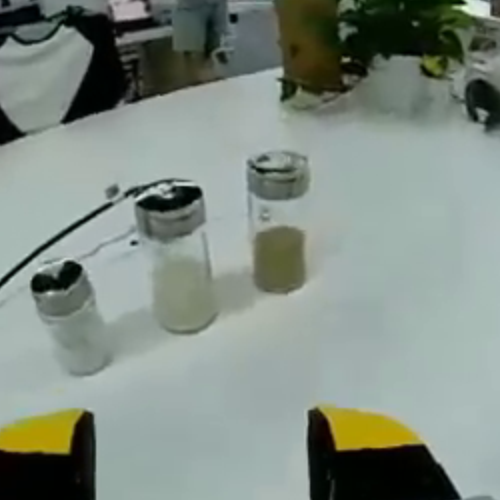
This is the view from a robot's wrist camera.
Jaw opening for the seasoning bottle at pixel (173,207)? No need to be exact.
Approximately 4 centimeters.
I want the one farther from the camera, the seasoning bottle at pixel (173,207) or the potted plant.
The potted plant.
I need the actual distance from the potted plant at pixel (403,17) to the metal cap at pixel (279,177), not the on-screen one. No need to be exact.
Approximately 63 centimeters.
